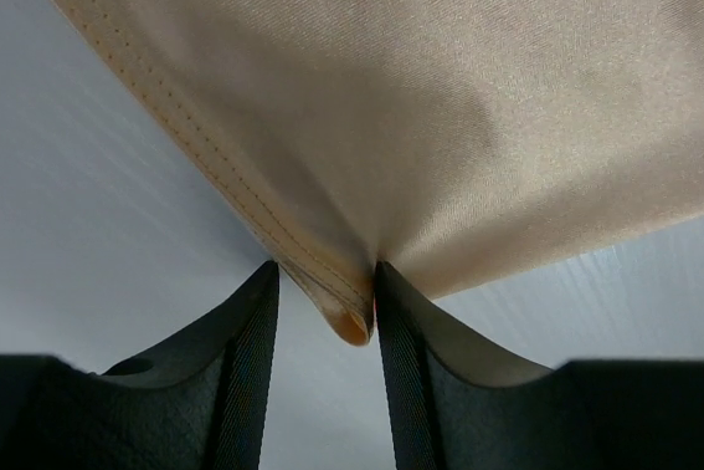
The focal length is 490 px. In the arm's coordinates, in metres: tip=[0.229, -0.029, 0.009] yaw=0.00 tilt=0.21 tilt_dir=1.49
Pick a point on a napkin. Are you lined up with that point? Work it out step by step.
Napkin: pixel (433, 73)
Going straight down, the gripper lands at: (324, 271)
Offset right in the image ~ 0.025 m
Offset up in the image ~ 0.063 m
Image right, in the arm's axes = (cos(yaw), sin(yaw)) = (cos(0.00), sin(0.00)) = (1.000, 0.000)
Image up, in the arm's axes = (-sin(yaw), cos(yaw)) = (0.000, 1.000)
Move = offset right * image right + offset up * image up = 0.025 * (1.000, 0.000) + 0.063 * (0.000, 1.000) = (0.025, 0.063) m
Goal = tip + move = (0.229, -0.029) + (0.025, 0.063) = (0.254, 0.034) m
Distance to move = sqrt(0.025**2 + 0.063**2) = 0.068 m
Lined up (within 0.02 m)? 0.068 >= 0.02, so no
